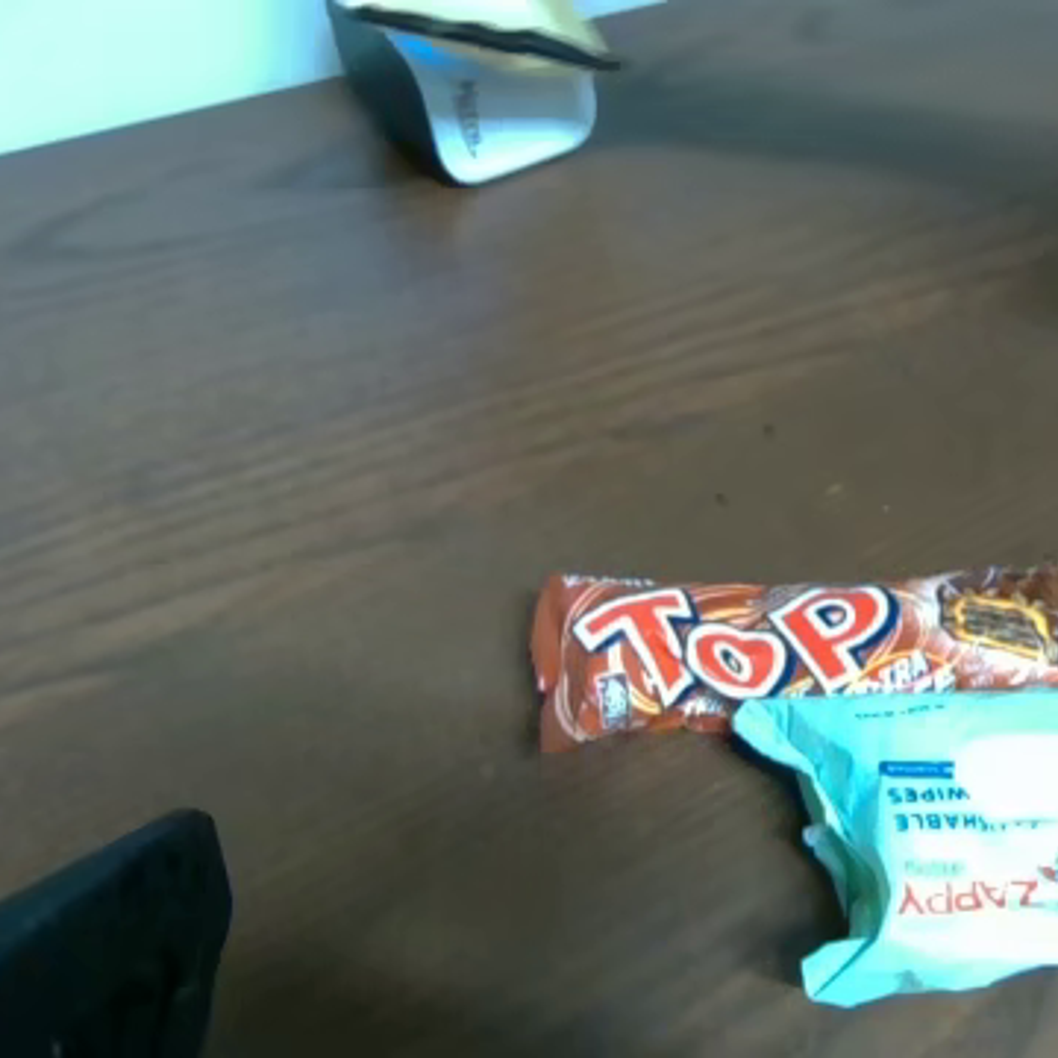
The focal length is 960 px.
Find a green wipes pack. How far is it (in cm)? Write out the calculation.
Location: (991, 797)
Endpoints: (1018, 693), (1056, 963)
Size in the image = √((1056 - 1018)² + (963 - 693)²) = 273 px
Real size ≈ 5.9 cm
Depth = focal length · real size / size in the image = 960 · 5.9 / 273 = 20.7 cm
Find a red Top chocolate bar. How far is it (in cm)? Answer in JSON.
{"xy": [650, 650], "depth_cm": 25.7}
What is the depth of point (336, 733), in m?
0.26
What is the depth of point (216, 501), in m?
0.31
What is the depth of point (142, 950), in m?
0.09
